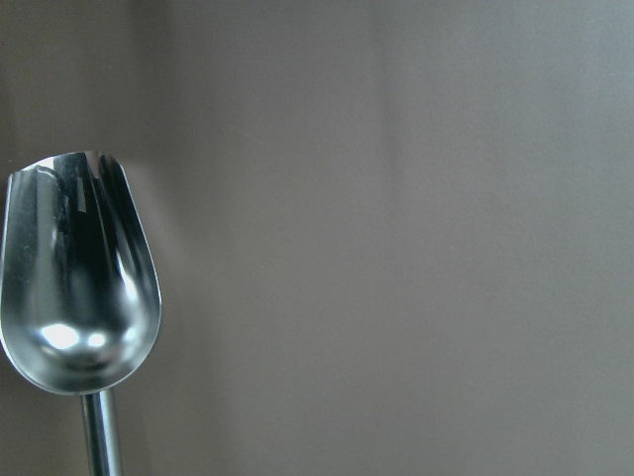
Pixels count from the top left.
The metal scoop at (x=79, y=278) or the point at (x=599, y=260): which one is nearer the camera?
The metal scoop at (x=79, y=278)
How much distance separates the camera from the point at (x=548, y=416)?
About 0.342 m
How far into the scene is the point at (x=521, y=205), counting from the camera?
About 0.318 m
